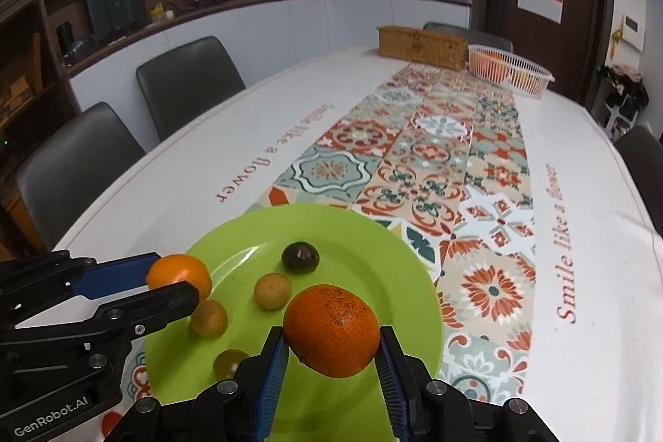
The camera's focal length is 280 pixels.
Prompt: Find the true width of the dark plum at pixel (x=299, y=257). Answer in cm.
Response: The dark plum at pixel (x=299, y=257): about 3.0 cm.

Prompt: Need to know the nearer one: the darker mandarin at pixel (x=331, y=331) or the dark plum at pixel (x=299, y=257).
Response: It looks like the darker mandarin is nearer.

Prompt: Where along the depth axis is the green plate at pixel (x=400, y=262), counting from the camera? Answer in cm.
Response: 21.1 cm, roughly.

